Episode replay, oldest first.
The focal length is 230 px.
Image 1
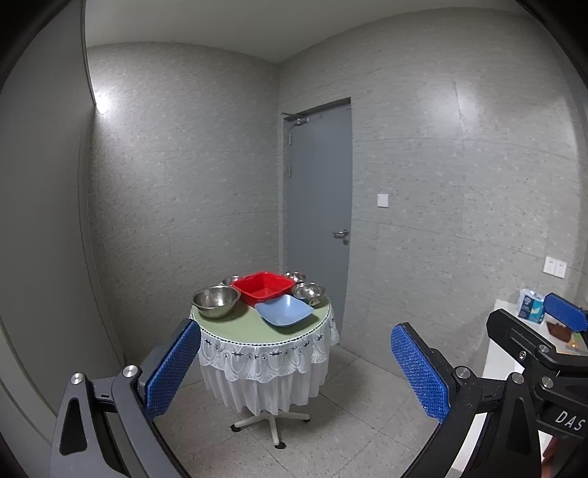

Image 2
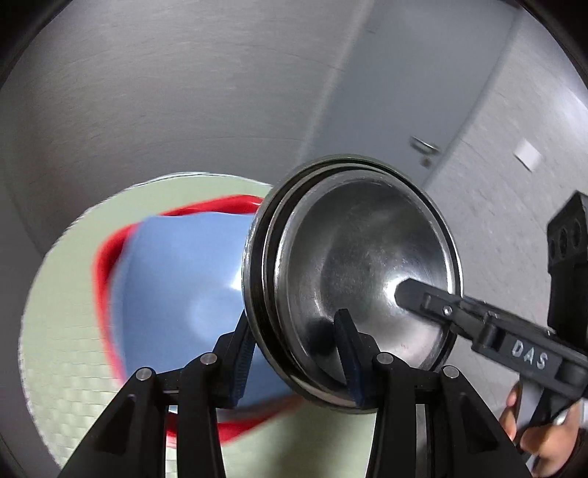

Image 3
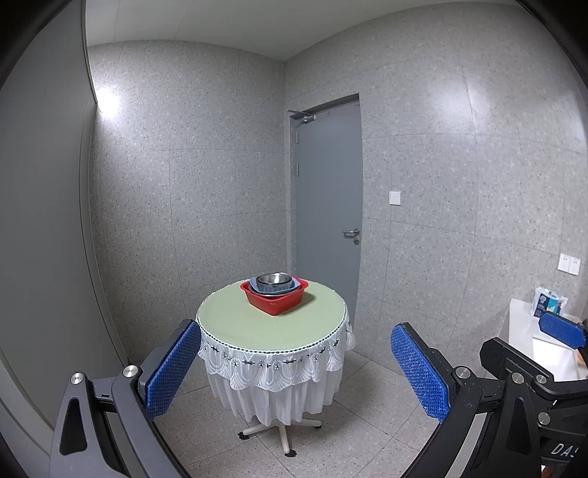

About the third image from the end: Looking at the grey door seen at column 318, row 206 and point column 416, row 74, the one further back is the grey door seen at column 318, row 206.
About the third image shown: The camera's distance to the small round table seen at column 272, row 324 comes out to 0.74 meters.
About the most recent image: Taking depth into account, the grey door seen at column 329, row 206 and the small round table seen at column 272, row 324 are 1.52 meters apart.
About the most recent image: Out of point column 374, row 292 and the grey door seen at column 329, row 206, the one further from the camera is the grey door seen at column 329, row 206.
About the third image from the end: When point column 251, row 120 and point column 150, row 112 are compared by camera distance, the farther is point column 251, row 120.
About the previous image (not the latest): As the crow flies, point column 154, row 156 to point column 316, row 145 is 1.11 meters.
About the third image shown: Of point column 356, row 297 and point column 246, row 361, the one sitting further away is point column 356, row 297.
